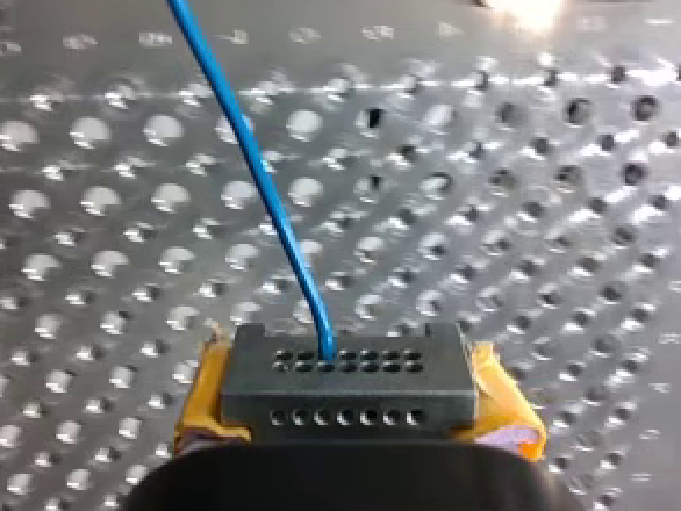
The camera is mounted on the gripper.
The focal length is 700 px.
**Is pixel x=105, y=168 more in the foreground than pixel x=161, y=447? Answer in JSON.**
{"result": true}

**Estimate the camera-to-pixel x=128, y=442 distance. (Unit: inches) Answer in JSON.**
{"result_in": 9.3}

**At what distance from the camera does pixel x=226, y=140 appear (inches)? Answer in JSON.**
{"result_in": 7.9}

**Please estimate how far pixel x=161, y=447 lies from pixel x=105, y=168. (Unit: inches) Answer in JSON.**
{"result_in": 3.9}

